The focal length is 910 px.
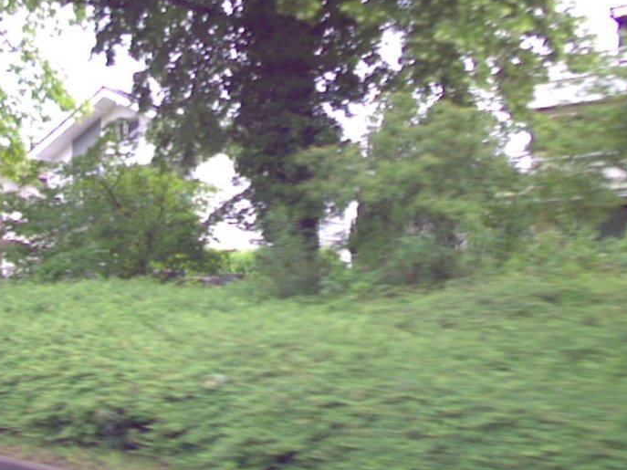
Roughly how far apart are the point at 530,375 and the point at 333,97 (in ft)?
35.0

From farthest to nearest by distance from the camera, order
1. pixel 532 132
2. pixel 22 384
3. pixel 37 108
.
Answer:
1. pixel 37 108
2. pixel 532 132
3. pixel 22 384

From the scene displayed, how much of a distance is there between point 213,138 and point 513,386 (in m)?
9.51

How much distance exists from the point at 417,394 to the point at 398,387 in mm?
445

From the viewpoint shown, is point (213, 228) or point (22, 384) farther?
point (213, 228)

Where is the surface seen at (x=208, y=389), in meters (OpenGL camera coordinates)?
(-0.85, -1.20, -7.26)

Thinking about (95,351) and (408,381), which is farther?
(95,351)

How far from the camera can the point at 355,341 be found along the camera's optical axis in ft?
24.9

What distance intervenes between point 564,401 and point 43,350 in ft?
16.9

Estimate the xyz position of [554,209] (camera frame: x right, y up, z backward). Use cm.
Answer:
(327, 34, -1300)

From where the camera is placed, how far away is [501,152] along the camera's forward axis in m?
13.5

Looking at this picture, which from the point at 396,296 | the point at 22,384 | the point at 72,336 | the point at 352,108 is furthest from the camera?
the point at 352,108

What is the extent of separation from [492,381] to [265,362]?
193 cm

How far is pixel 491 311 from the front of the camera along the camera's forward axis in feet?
30.0

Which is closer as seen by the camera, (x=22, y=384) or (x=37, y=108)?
(x=22, y=384)

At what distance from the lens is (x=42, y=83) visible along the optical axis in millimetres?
22153

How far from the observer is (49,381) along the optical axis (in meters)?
8.26

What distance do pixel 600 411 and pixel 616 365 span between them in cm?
100

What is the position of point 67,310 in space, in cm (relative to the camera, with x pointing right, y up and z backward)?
(-297, -88, -1068)

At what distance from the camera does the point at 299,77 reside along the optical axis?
16308 mm

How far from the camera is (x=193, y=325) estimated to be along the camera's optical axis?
29.5 ft

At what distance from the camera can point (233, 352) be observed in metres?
7.87

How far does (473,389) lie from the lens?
6407 millimetres
